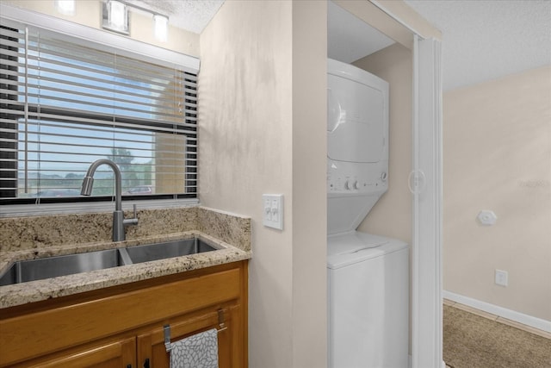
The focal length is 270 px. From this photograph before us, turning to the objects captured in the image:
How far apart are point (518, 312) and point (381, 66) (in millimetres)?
2561

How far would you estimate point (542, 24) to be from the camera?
1740 millimetres

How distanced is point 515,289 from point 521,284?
68mm

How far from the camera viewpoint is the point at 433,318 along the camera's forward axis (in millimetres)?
1591

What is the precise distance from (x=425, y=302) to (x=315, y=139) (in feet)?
4.12

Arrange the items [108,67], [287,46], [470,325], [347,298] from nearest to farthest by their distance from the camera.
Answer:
[287,46], [347,298], [108,67], [470,325]

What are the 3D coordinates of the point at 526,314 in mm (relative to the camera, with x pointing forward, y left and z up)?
(2459, -2269, -1183)

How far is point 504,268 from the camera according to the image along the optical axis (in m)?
2.59

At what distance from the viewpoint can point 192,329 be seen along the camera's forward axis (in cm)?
119

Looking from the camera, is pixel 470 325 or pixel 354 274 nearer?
pixel 354 274

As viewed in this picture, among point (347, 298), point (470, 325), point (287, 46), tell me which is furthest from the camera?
point (470, 325)

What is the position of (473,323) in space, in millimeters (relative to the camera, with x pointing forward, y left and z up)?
(2488, -1807, -1276)

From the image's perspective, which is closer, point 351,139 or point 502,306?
point 351,139

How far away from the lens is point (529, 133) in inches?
96.2

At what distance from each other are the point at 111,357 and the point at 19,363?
0.27 metres

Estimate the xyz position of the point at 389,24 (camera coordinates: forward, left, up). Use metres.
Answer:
(1.62, -0.68, 0.95)

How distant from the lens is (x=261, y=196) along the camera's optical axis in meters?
1.24

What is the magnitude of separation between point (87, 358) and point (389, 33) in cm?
217

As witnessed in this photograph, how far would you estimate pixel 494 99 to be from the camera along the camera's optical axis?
8.64 feet

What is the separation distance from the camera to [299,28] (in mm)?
1070

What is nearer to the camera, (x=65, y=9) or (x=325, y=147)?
(x=325, y=147)

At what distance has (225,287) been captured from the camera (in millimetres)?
1280

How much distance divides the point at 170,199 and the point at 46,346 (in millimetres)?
1000
